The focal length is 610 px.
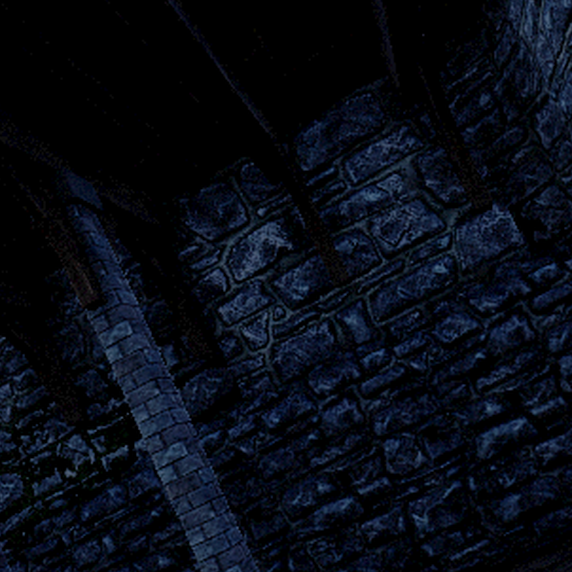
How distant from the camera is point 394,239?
771 cm

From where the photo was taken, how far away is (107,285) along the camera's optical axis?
5903 millimetres

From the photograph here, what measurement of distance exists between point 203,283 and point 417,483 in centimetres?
384

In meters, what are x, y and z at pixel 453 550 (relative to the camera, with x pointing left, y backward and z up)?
(-1.92, -6.33, -3.02)

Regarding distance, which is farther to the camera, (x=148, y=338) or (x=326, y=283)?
(x=326, y=283)

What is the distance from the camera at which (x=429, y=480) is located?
6.63 metres

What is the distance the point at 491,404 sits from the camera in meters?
6.60

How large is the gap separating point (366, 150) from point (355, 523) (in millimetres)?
4622

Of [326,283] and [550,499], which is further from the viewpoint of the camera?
[326,283]

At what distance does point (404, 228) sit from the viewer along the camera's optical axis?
7.70m

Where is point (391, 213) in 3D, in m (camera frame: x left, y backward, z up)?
(-1.34, -7.78, 0.84)

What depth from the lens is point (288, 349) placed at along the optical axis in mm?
7852

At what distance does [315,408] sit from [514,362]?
95.5 inches

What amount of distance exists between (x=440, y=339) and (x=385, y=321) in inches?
30.9

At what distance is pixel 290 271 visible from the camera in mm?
8025

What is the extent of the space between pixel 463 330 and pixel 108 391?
193 inches

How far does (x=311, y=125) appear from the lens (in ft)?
27.2

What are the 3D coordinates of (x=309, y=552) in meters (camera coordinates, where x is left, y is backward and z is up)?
(-0.28, -6.84, -3.21)

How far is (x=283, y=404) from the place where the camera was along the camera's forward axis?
24.6ft

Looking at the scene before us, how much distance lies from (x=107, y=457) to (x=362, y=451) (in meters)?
3.72
